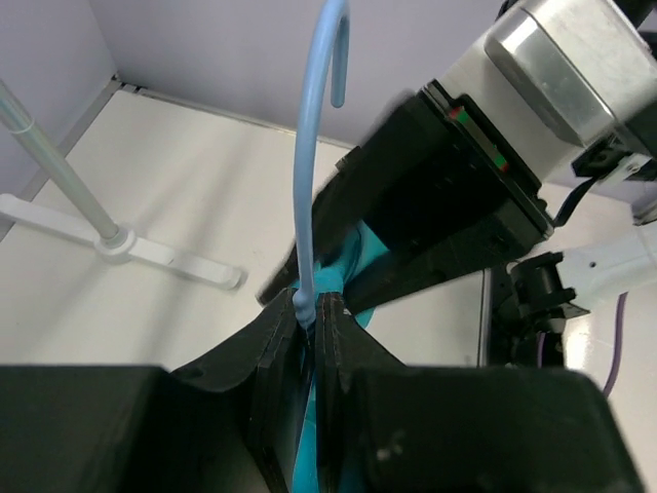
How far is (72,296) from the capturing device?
0.54 metres

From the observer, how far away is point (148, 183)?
25.17 inches

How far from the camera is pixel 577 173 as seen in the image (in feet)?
0.79

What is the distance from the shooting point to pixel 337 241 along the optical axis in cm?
18.8

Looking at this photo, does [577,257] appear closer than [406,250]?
No

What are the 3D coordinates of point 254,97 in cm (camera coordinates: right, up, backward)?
(-13.0, 28.7, -73.8)

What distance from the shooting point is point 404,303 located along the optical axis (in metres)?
0.59

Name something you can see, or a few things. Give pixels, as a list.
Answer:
- light-blue wire hanger (305, 154)

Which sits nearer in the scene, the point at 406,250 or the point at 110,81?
the point at 406,250

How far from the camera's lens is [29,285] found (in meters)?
0.54

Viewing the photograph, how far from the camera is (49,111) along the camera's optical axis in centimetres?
63.2

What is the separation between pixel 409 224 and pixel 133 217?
1.775ft

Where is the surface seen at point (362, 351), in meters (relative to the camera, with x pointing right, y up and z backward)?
(0.008, -0.021, -0.087)

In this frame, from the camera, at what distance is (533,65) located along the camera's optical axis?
0.363ft

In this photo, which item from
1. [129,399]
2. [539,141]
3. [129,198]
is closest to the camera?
[129,399]

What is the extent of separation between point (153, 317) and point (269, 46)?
0.46 meters

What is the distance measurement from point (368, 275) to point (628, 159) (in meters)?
0.17

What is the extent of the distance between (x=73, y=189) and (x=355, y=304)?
39.4 cm
